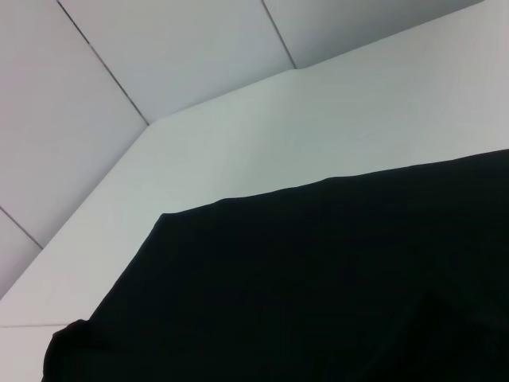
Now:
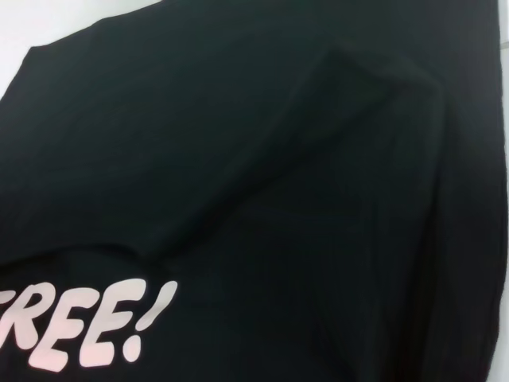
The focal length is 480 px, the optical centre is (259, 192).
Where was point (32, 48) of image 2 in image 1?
[163, 214]
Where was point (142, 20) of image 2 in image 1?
[259, 206]
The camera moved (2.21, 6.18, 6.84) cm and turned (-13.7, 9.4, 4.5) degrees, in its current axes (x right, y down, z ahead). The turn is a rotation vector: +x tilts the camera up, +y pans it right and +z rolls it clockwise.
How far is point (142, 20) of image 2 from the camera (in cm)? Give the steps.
In image 1: (259, 206)
Lens distortion: small
Without the rotation = (259, 206) rotated by (13.7, -9.4, -4.5) degrees = (175, 92)
Parallax in y = 92 − 20 = 72 px
Pixels from centre = 92 − 192 = -100 px
Depth = (focal length × move down − pixels from centre × move ahead) ÷ parallax = (480 × 6.18 − (-100) × 6.84) ÷ 72 = (2966.4 − (-684)) ÷ 72 = 3650.4 ÷ 72 = 50.7 cm
